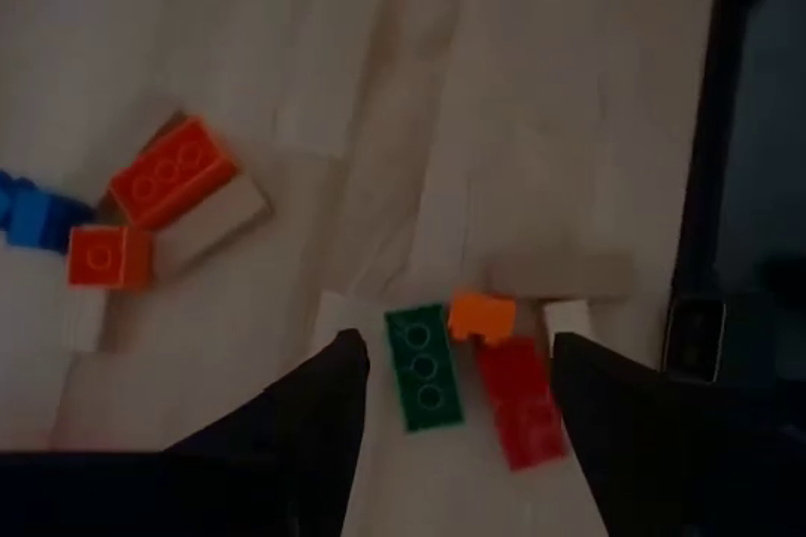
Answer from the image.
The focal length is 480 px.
Operator: If an object at the centre and the orange brick @ (184,166) were listed from right to left, would the orange brick @ (184,166) be listed after or before the centre object?
1) after 2) before
Robot: 1
Operator: Sweeping your eyes across this photo in one direction, from which side, left or right, should you start so that the green brick @ (423,364) is seen before the wooden block @ (233,208)?
1) right 2) left
Robot: 1
Operator: Approaching the green brick @ (423,364) to sweep it over to the orange brick @ (184,166): come at it from the right or left, in camera terms?
1) right 2) left
Robot: 1
Operator: If the image centre were the origin and the x-axis pointed left, would the wooden block @ (233,208)'s x value be negative or positive?
1) negative 2) positive
Robot: 2
Operator: Reading the picture as a north-up map, is the orange brick @ (184,166) further south than the green brick @ (423,364)?
1) yes 2) no
Robot: 2
